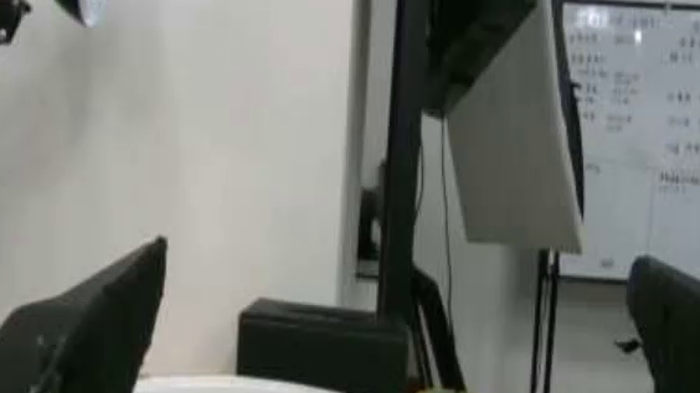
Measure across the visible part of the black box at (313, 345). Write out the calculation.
Physical size ≈ 19.5 cm
Edge pixels: (238, 326), (404, 369)
Apparent size = √((404 − 238)² + (369 − 326)²) = 171 px
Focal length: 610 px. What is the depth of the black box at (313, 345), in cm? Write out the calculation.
Depth = focal length × physical size ÷ apparent size = 610 × 19.5 ÷ 171 = 69.6 cm
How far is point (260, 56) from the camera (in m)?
0.817
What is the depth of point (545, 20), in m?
1.640
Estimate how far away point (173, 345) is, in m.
0.844
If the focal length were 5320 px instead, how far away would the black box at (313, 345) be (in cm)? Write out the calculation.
Depth = focal length × physical size ÷ apparent size = 5320 × 19.5 ÷ 171 = 606.7 cm
